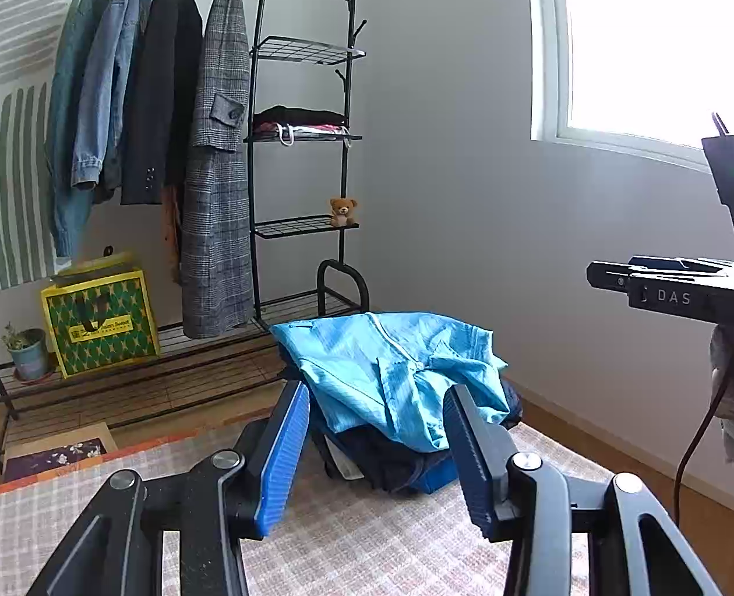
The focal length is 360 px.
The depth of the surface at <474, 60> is 109.7 cm.
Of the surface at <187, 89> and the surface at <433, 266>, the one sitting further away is the surface at <433, 266>.
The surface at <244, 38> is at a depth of 68.4 cm.
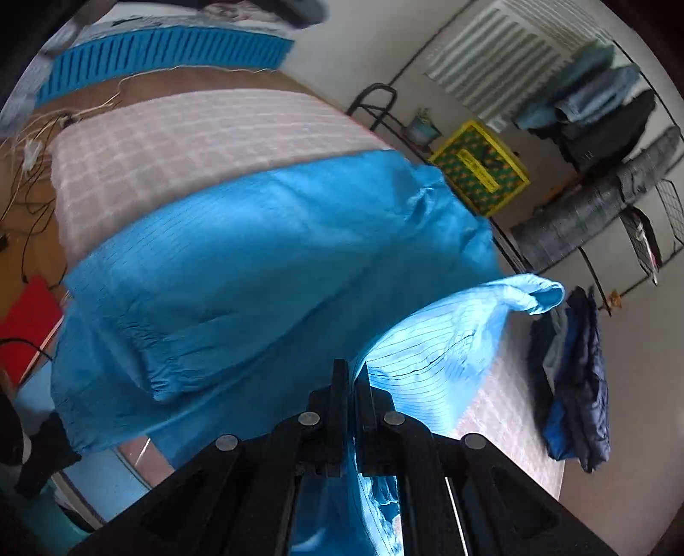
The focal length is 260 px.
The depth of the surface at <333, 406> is 9.1 cm.
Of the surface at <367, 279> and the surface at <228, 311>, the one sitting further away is the surface at <367, 279>.
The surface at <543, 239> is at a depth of 73.0 cm.
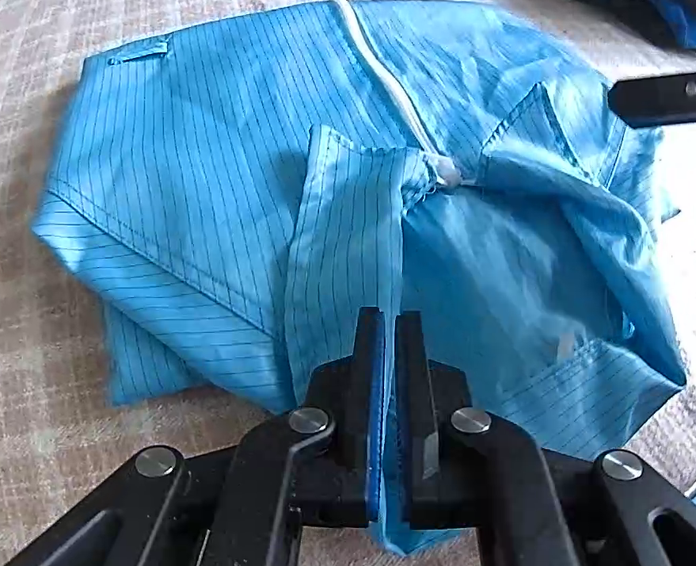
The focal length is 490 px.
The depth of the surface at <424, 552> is 17.5 cm.
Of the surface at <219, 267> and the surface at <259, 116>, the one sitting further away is the surface at <259, 116>.
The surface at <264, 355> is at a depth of 18.5 cm.
